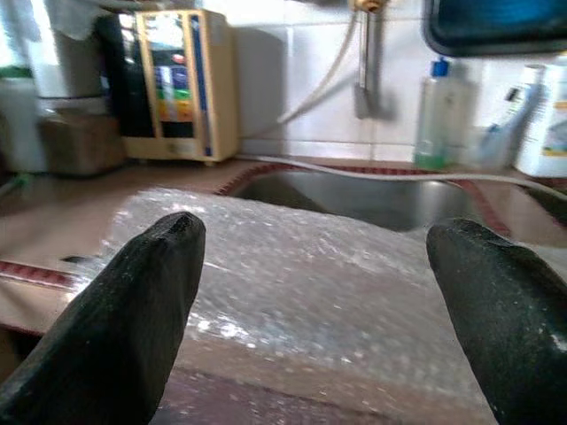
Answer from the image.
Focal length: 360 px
Work out which of the coloured panel at (182,84) and the point at (308,303) is closer to the camera. The point at (308,303).
How far from the camera would you say the point at (270,367) is? 27.0 cm.
What's the camera's distance to the point at (369,362)? 24.6 cm.
Estimate the camera's range to the point at (473,152). 66.6 cm.
The point at (532,98) is less than 100 cm from camera, true? Yes.
